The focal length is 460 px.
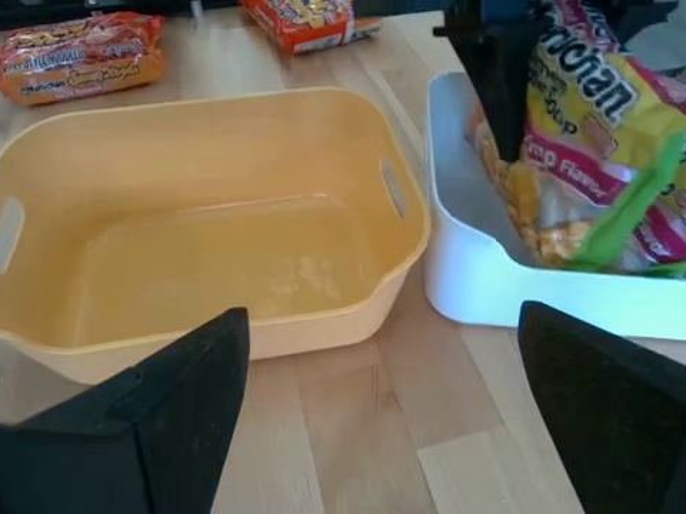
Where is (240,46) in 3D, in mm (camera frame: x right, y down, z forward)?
(-107, -220, 483)

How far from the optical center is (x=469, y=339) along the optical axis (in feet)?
0.856

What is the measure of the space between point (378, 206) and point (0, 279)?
19.7 centimetres

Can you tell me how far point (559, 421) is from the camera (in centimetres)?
9.1

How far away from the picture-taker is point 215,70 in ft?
1.476

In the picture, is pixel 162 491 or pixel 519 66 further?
pixel 519 66

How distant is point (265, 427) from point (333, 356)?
5.1 cm

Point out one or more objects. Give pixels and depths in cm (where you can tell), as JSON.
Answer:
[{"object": "green-pink packet", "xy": [579, 129], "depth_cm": 20.3}, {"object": "orange tray", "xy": [163, 122], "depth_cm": 26.9}, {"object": "white tray", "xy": [566, 309]}]

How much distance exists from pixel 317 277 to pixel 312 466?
4.25 inches

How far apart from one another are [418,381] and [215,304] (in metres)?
0.122

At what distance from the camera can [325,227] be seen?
12.18 inches

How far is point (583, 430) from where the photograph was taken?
8.3cm

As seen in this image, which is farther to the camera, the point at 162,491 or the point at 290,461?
the point at 290,461

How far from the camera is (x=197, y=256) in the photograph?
0.291m

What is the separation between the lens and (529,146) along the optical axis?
0.224 metres

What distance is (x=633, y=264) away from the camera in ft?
0.736

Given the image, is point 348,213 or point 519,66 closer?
point 519,66

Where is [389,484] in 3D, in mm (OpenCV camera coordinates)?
(21, 103, 211)
